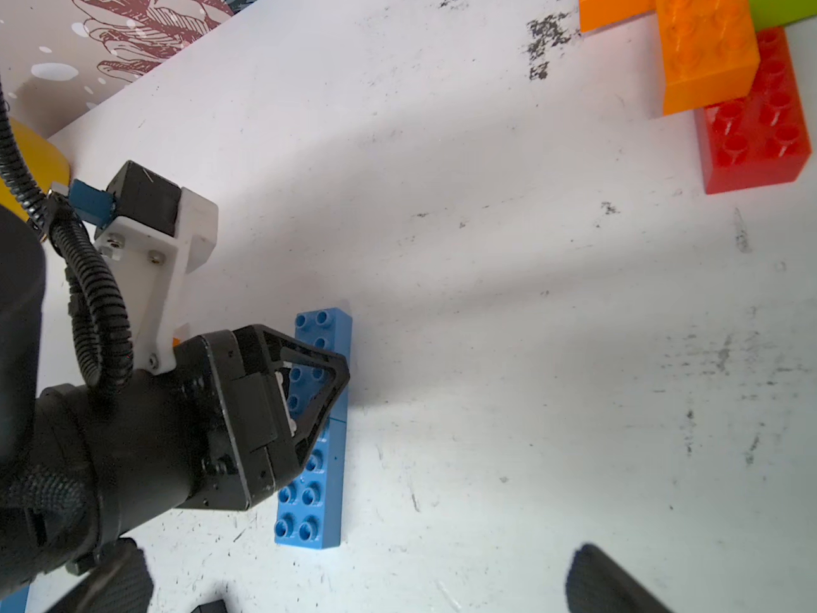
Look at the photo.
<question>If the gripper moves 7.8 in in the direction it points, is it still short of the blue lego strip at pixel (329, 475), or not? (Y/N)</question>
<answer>N.</answer>
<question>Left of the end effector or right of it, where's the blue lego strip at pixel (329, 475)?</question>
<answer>Left.</answer>
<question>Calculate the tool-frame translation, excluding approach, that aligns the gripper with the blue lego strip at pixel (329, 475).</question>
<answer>Left: 0.7 in, down: 3.4 in.</answer>
